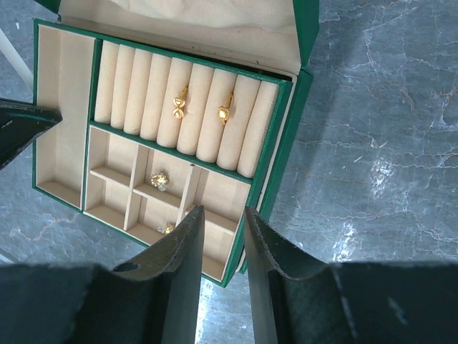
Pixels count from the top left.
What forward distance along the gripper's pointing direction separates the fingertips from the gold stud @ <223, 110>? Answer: Close to 73 millimeters.
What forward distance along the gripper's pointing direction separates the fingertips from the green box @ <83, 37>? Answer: Close to 157 millimeters.
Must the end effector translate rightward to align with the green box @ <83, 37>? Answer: no
